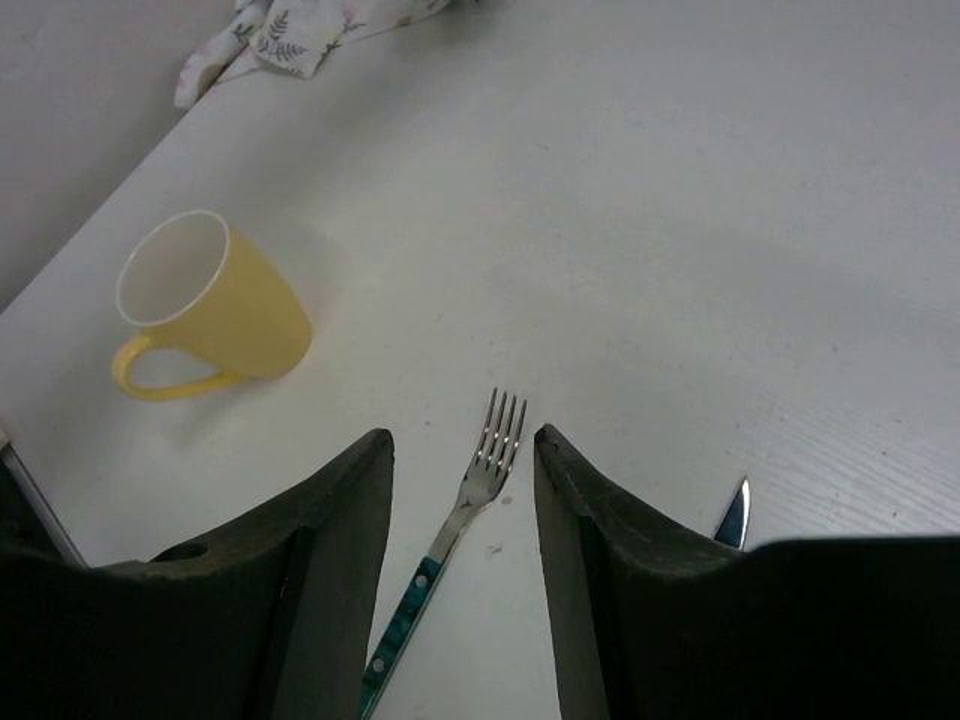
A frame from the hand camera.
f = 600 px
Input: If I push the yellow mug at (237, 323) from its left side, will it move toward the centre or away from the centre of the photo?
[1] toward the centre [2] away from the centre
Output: 1
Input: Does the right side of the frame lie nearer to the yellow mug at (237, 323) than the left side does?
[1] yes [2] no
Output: 2
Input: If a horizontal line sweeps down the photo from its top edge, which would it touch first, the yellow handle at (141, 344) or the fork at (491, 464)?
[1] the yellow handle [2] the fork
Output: 1
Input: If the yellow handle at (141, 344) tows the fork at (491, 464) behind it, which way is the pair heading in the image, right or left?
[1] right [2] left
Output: 2
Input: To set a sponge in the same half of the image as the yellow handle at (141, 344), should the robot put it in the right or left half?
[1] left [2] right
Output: 1
